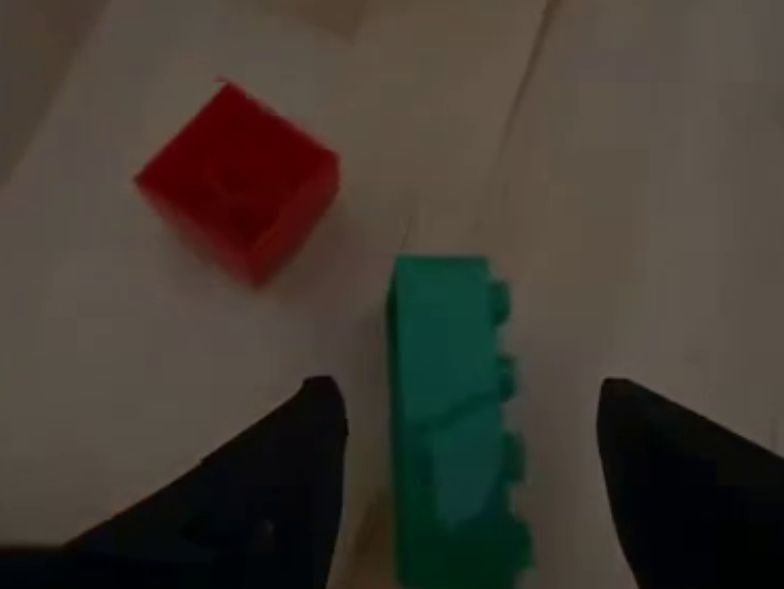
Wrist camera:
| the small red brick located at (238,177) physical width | 3.6 cm |
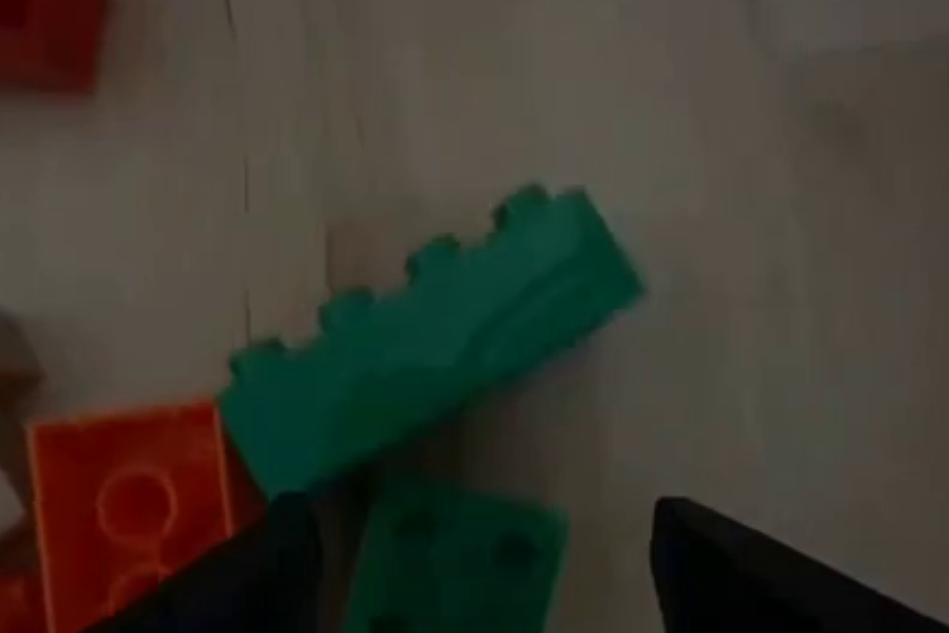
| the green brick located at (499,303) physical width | 1.9 cm |
